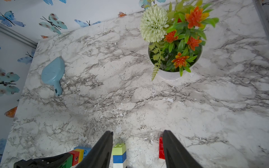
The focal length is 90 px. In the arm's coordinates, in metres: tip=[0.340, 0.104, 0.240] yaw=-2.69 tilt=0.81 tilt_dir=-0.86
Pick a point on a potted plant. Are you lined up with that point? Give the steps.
Potted plant: at (174, 43)
Where the gripper would land if it went straight down: (154, 122)
Gap right in the image ≈ 0.065 m
Gap up in the image ≈ 0.164 m
Image right, in the arm's axes = (cos(yaw), sin(yaw)) = (cos(-2.69), sin(-2.69)) = (-0.900, -0.436)
Image up, in the arm's axes = (-sin(yaw), cos(yaw)) = (0.436, -0.900)
Move = gap right · image right + gap up · image up = 0.065 · (-0.900, -0.436) + 0.164 · (0.436, -0.900) = (0.013, -0.176) m
Target = tip + move = (0.340, 0.104) + (0.013, -0.176) = (0.353, -0.072) m
Distance to move = √(0.013² + (-0.176)²) = 0.176 m
Lined up (within 0.02 m)? 0.176 ≥ 0.02, so no
